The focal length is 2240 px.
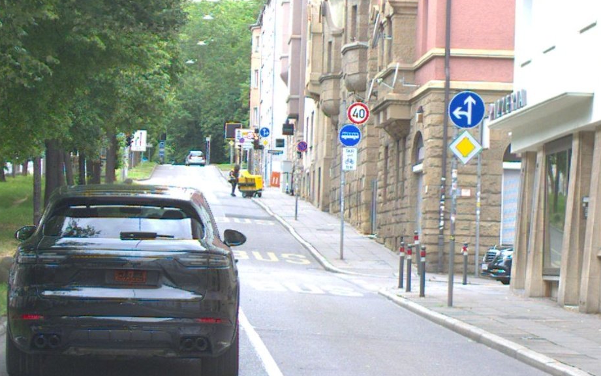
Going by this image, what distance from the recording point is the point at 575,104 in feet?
117

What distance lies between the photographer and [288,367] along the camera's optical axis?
2082 centimetres

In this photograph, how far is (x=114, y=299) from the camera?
17730 mm

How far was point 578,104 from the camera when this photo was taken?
36114mm

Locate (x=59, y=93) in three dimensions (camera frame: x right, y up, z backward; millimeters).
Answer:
(-4424, 1733, -40891)

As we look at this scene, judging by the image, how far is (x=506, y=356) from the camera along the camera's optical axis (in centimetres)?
2521

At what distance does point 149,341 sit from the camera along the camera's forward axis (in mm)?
17786

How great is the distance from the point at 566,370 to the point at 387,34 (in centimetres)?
5332

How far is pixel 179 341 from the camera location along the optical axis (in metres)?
17.8

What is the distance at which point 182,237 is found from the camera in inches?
712

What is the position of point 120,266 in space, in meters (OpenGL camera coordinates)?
(-1.43, -0.62, -17.74)

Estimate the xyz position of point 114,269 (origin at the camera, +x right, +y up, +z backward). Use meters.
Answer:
(-1.48, -0.65, -17.76)

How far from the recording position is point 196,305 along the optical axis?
17.8 metres

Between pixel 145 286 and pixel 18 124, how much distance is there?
24.7m
